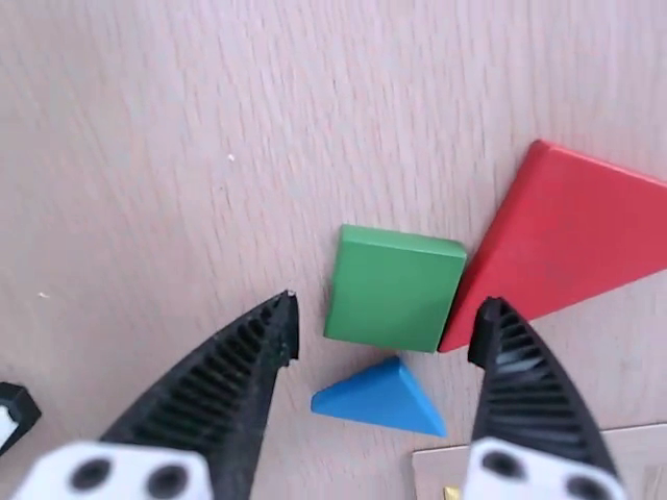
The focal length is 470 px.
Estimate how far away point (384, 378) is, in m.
0.153
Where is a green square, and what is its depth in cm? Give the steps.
Location: (395, 288)
Edges: (330, 279), (453, 300)
Apparent span = √((453 - 330)² + (300 - 279)²) = 125 px
Physical span ≈ 3.6 cm
Distance from the camera = focal length × physical span / apparent span = 470 × 3.6 / 125 = 13.5 cm
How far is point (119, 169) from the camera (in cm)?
13.1
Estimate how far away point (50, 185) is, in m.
0.131
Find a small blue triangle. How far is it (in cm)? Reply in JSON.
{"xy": [383, 398], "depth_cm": 15.6}
